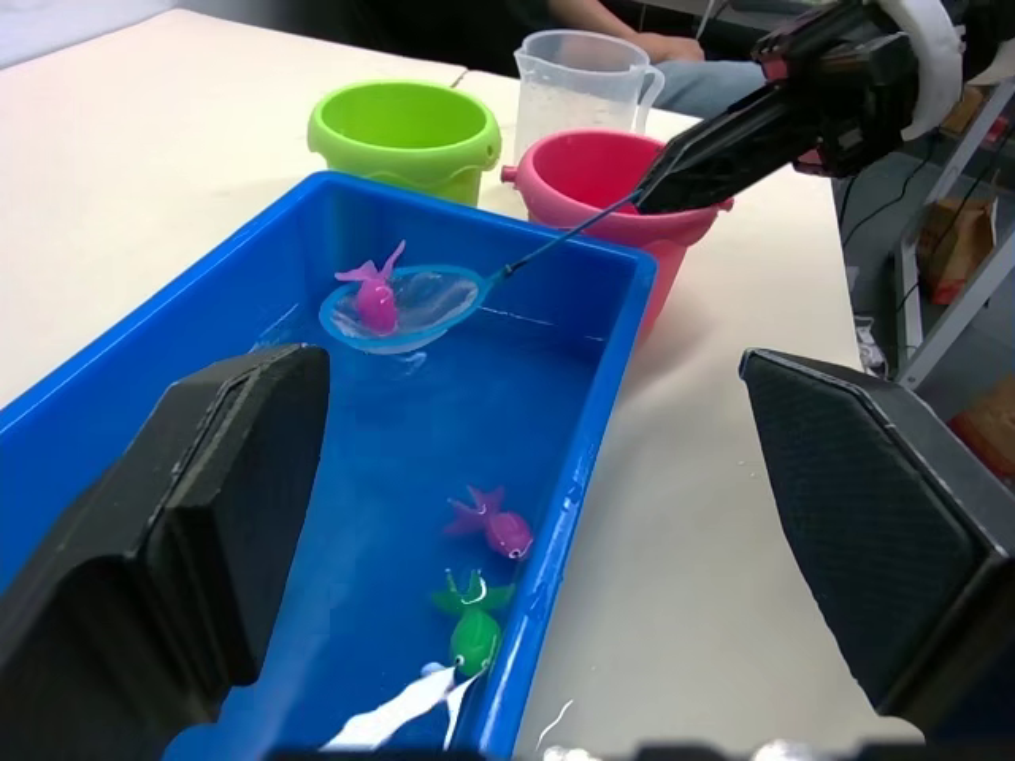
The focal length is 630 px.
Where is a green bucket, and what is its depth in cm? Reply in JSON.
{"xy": [417, 135], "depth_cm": 44.3}
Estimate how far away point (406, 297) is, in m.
0.320
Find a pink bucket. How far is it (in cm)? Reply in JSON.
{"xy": [576, 173], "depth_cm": 41.2}
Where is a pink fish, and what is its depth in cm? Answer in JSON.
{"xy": [509, 538], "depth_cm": 26.8}
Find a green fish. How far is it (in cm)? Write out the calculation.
Position in the image: (478, 633)
Opposite edges: (454, 661), (478, 572)
Apparent span = sqrt((478 - 454)^2 + (661 - 572)^2) = 92 px
True span ≈ 3.6 cm
Distance from the camera = focal length * true span / apparent span = 630 * 3.6 / 92 = 24.7 cm
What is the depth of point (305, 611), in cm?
24.0
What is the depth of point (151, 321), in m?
0.253
